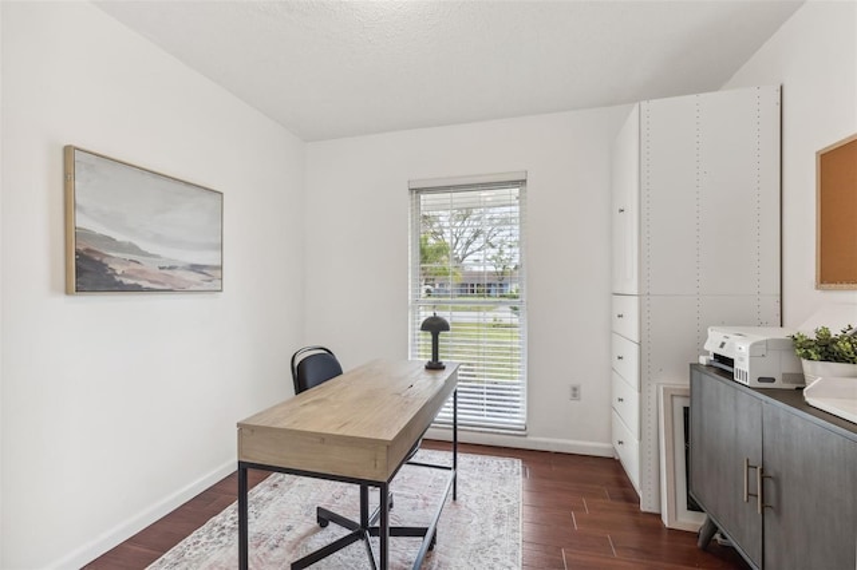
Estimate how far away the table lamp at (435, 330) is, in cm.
225.0
